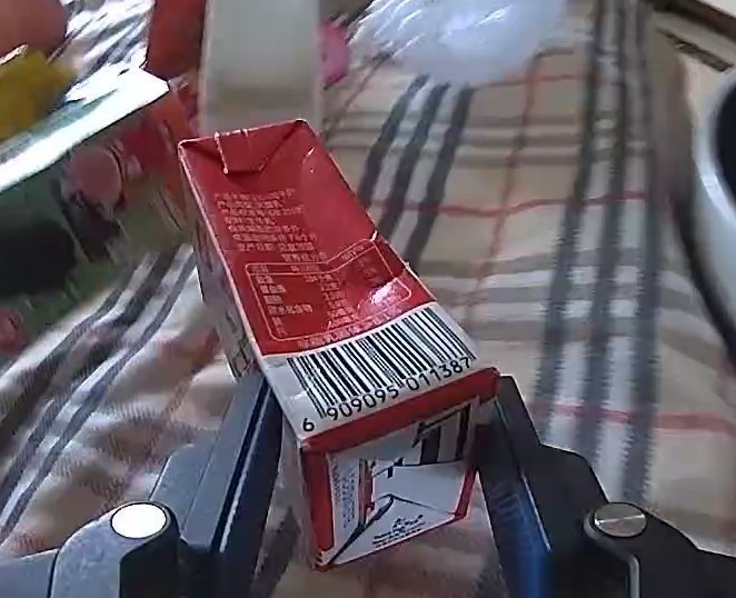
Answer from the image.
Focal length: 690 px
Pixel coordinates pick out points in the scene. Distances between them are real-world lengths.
distance from pixel (x=12, y=47) to pixel (x=231, y=160) is roughly 16 inches
The camera is separated from pixel (x=12, y=47) by 17 inches.
Along the camera's viewing axis, pixel (x=529, y=314) is 7 inches out.
